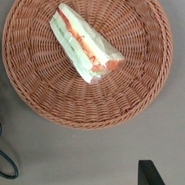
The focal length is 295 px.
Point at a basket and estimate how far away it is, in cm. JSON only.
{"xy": [31, 80], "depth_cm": 54.8}
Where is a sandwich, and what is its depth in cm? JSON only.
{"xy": [84, 44], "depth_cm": 45.5}
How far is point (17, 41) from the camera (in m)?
0.52
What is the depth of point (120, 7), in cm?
52.2
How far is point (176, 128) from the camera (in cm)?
59.5
